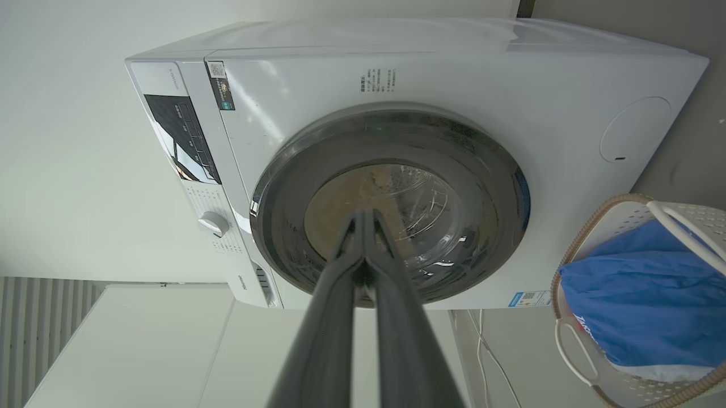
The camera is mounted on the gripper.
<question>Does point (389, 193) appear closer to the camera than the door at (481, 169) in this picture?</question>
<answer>no</answer>
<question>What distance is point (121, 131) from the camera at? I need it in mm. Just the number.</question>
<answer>1035</answer>
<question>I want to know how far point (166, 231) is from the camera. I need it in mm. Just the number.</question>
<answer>1339</answer>
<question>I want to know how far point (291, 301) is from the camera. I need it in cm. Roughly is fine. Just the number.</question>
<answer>69</answer>
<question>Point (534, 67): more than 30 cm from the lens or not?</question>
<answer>yes</answer>
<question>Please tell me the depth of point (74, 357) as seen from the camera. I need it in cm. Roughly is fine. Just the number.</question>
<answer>117</answer>
